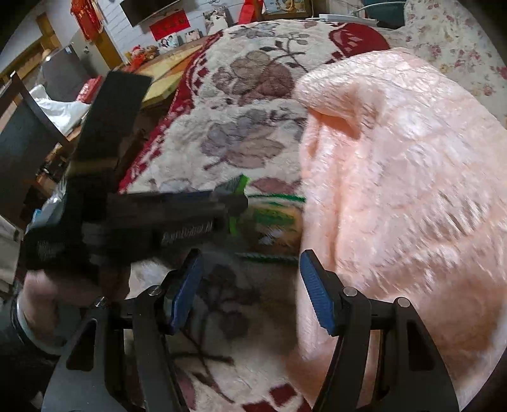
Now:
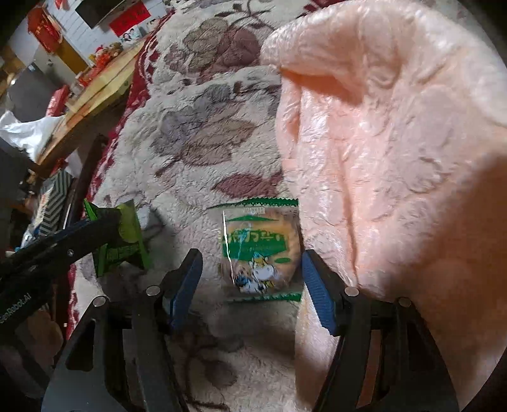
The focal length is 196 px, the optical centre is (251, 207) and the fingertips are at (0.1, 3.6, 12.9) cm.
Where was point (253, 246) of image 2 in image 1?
[273, 221]
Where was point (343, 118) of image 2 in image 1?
[345, 146]
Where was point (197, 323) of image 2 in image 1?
[224, 278]
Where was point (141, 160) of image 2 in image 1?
[190, 156]
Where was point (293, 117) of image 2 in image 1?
[312, 143]
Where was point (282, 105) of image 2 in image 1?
[305, 134]
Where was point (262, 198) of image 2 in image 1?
[283, 195]
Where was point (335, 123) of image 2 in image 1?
[339, 149]
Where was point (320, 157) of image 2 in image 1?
[326, 172]
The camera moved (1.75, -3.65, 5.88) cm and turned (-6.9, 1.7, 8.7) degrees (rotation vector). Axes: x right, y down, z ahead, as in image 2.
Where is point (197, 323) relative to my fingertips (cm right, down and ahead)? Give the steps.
Match in image 1: (224, 278)
Lens distortion: too large to triangulate
Depth by eye ≈ 11.5 cm
Right of the camera ≈ -3.7 cm
Down from the camera ≈ 8.0 cm
From the fingertips = (right, down, depth) - fingertips = (-3.7, 8.0, 11.5) - (0.1, 3.6, 12.9) = (-3.8, 4.4, -1.4) cm
Between the fingers? no
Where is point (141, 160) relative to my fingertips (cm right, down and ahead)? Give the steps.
Match in image 1: (190, 156)
Lens distortion: too large to triangulate
Depth by eye ≈ 19.9 cm
Right of the camera ≈ -12.9 cm
Down from the camera ≈ -5.5 cm
From the fingertips = (right, down, depth) - fingertips = (-12.9, -5.5, 19.9) - (0.1, 3.6, 12.9) = (-13.0, -9.1, 7.0) cm
Between the fingers? no
